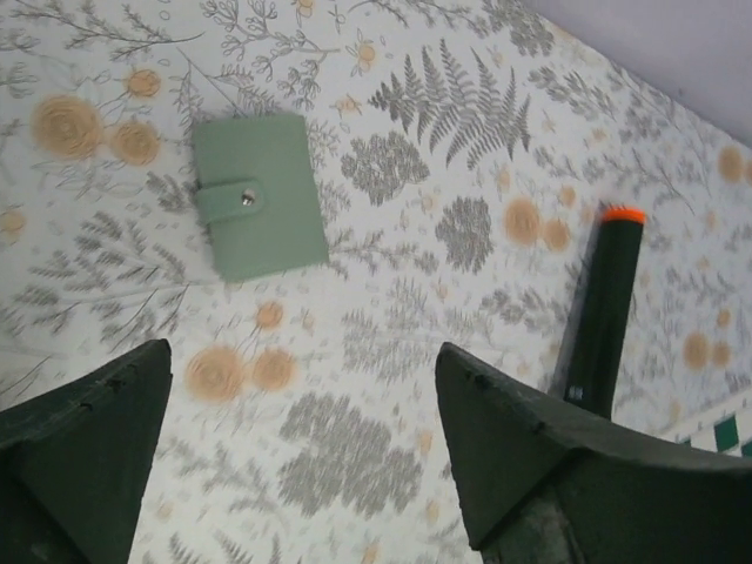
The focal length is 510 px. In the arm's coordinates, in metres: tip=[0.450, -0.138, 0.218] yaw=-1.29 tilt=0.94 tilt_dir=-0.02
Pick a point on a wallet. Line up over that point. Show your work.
Wallet: pixel (257, 194)
Spot straight below the gripper: (190, 319)
Error right in the picture: about 0.042 m
Error up in the picture: about 0.084 m
Picture right, in the arm's axes = (cos(yaw), sin(yaw)) = (cos(-1.29), sin(-1.29)) = (0.277, -0.961)
Picture up, in the arm's axes = (-sin(yaw), cos(yaw)) = (0.961, 0.277)
Move = error right * picture right + error up * picture up = 0.042 * (0.277, -0.961) + 0.084 * (0.961, 0.277) = (0.092, -0.017) m
New position = tip + move = (0.450, -0.138) + (0.092, -0.017) = (0.542, -0.155) m
Distance to move = sqrt(0.092^2 + (-0.017)^2) = 0.094 m
Lined up before moving (within 0.02 m)? 0.094 >= 0.02, so no
